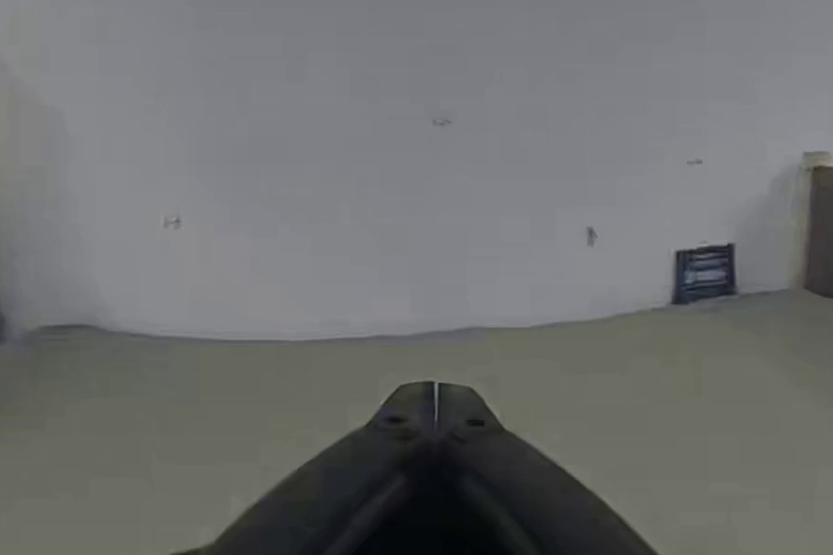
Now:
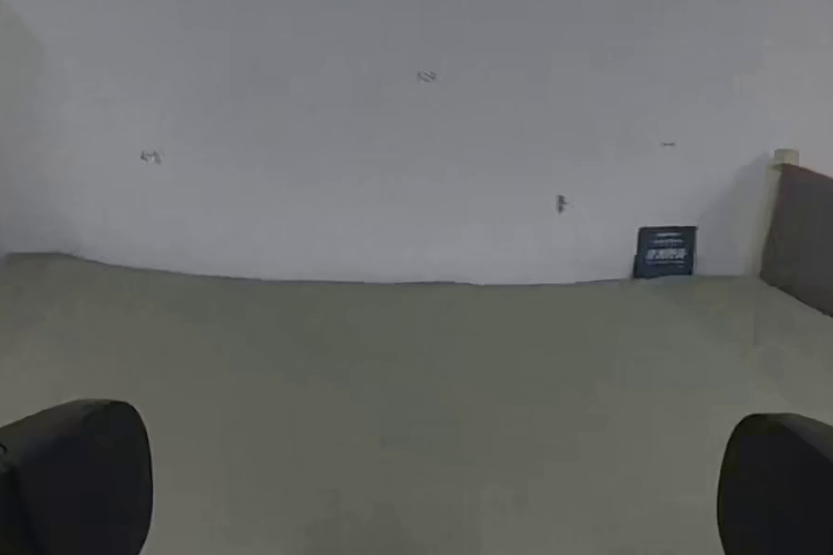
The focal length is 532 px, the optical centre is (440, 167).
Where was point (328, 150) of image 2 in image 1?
[347, 204]
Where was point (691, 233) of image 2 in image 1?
[728, 252]
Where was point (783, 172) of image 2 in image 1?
[816, 175]
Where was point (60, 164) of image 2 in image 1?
[81, 237]
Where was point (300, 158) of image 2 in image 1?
[319, 215]
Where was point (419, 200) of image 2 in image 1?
[444, 246]
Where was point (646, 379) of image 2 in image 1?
[695, 406]
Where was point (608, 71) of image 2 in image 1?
[623, 95]
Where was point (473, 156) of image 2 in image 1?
[495, 196]
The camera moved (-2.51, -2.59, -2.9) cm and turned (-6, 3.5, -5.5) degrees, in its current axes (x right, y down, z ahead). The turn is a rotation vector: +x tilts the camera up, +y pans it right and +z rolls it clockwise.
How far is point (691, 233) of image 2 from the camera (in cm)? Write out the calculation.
Same point in image 1: (728, 252)
Lens distortion: too large to triangulate
Depth ≈ 128.7 cm
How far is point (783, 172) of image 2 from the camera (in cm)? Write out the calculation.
Same point in image 1: (816, 175)
Lens distortion: too large to triangulate
Depth ≈ 119.6 cm
